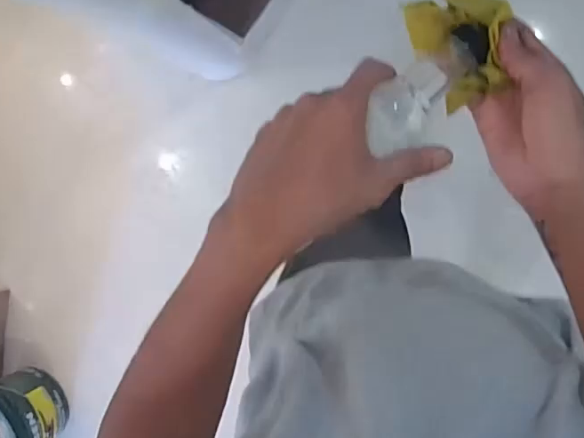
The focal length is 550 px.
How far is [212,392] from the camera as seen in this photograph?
36.6cm

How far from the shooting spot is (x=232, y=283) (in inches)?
13.07

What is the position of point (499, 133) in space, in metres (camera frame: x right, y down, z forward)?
(0.150, -0.065, 0.376)

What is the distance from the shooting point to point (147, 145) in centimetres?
147.0

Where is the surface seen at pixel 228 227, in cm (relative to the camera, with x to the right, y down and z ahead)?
(-3.9, 0.5, 33.7)

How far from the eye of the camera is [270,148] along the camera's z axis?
0.349 meters

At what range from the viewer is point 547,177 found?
0.337 m

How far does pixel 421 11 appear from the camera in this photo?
1.226ft

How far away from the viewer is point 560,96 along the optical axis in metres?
0.334

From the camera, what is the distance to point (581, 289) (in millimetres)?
347

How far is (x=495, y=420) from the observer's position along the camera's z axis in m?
0.293
